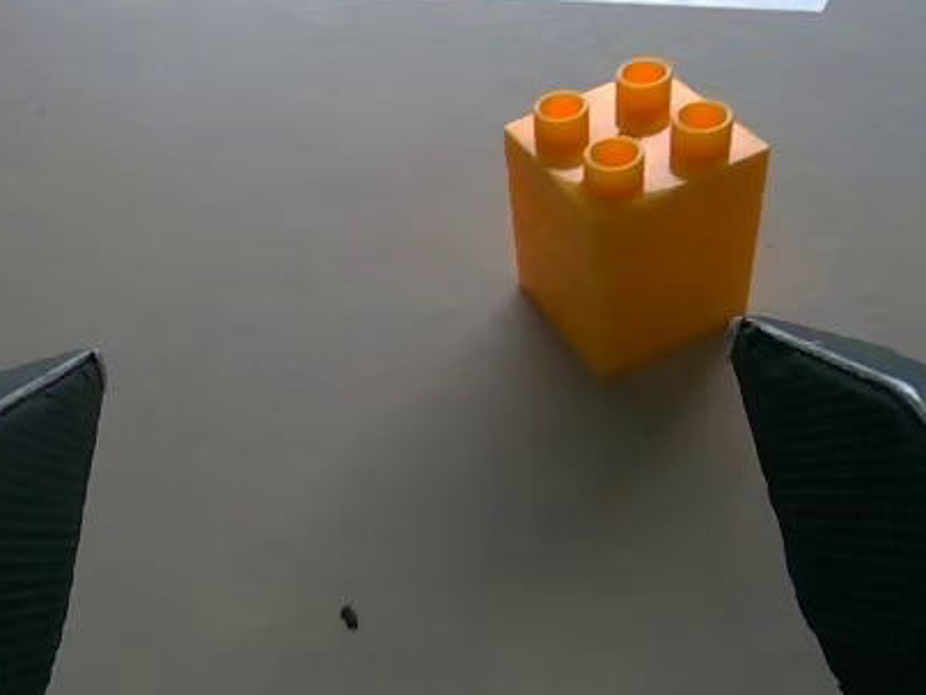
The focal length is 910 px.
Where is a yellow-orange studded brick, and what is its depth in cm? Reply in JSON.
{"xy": [633, 209], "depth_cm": 15.7}
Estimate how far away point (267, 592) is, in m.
0.157
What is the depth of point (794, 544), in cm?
8.9
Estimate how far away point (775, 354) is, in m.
0.093
